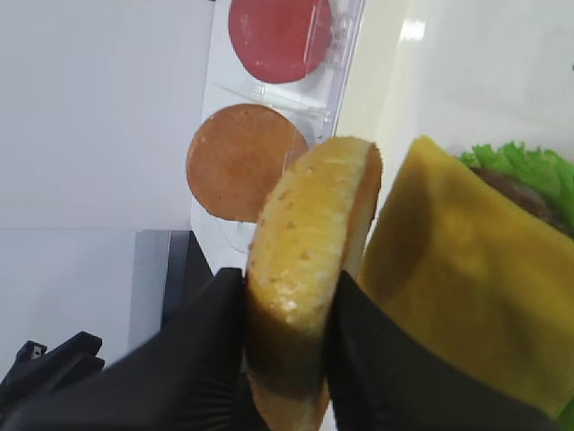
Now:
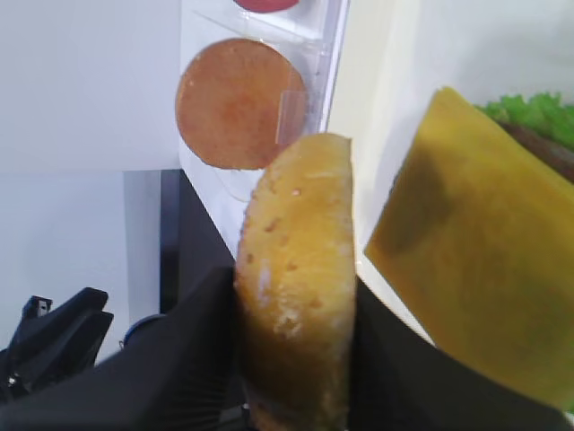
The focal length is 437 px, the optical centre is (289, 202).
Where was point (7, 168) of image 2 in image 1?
[24, 221]
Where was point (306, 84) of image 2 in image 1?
[309, 146]
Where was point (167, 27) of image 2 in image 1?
[189, 100]
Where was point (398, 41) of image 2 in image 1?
[391, 107]
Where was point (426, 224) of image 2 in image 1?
[406, 260]
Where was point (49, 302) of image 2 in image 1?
[44, 348]
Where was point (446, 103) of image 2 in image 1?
[422, 149]
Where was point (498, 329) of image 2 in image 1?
[471, 360]
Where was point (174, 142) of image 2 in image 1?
[186, 205]
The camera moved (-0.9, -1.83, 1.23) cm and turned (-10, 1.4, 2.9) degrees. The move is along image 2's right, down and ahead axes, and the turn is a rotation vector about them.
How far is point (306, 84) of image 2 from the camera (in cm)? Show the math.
Same point in image 1: (309, 146)
Lens distortion: small
Corrected for the turn = (309, 146) rotated by (10, -1.4, -2.9) degrees = (294, 65)
Shift in y = 65 - 84 = -19 px
Pixels from centre = 65 - 202 = -137 px
Depth = (focal length × move down - pixels from centre × move ahead) / shift = (437 × (-1.83) - (-137) × 1.23) / (-19) = (-799.71 - (-168.51)) / (-19) = -631.2 / (-19) = 33.2 cm
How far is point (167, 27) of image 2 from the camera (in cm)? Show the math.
Same point in image 1: (189, 100)
Lens distortion: small
Corrected for the turn = (189, 100) rotated by (10, -1.4, -2.9) degrees = (164, 20)
Shift in y = 20 - 27 = -7 px, too small to triangulate
Depth by eye ≈ 71.7 cm
